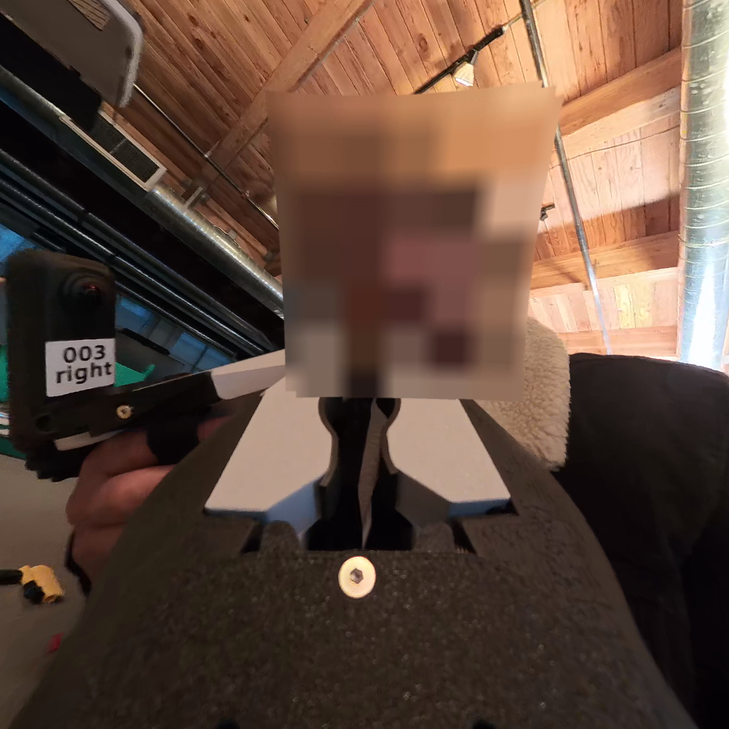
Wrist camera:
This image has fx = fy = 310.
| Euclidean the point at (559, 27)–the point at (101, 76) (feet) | 7.7 |
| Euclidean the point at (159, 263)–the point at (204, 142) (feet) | 7.5 |
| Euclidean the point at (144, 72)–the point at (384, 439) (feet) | 13.9 |
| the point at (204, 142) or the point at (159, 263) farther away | point at (159, 263) |
